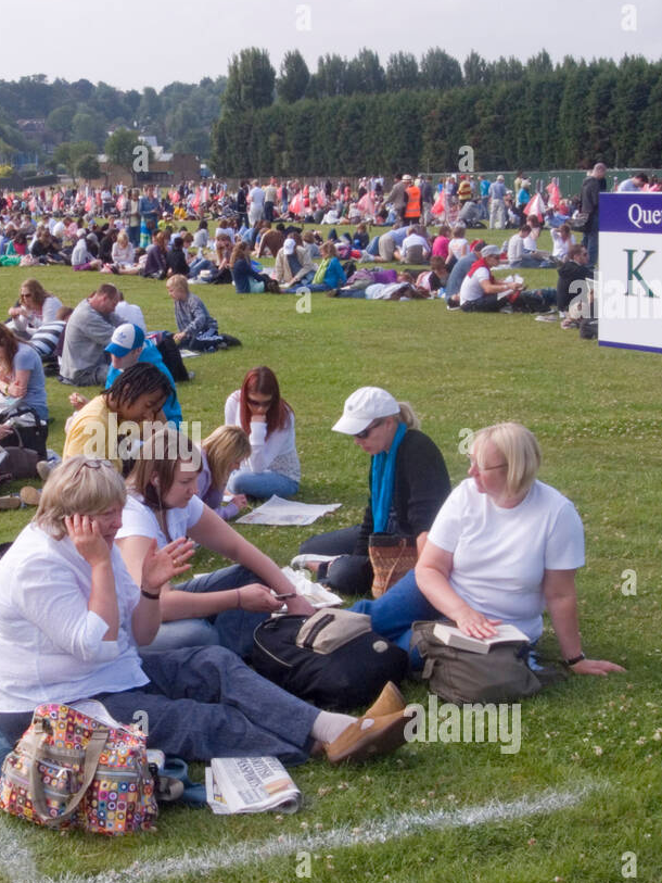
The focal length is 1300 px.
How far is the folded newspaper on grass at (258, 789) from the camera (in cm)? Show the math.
Edge pixels: (206, 795), (300, 791)
True size ≈ 36.4 cm
Apparent size = √((300 − 206)² + (795 − 791)²) = 94 px
Distance = focal length × true size / apparent size = 1300 × 36.4 / 94 = 503.4 cm
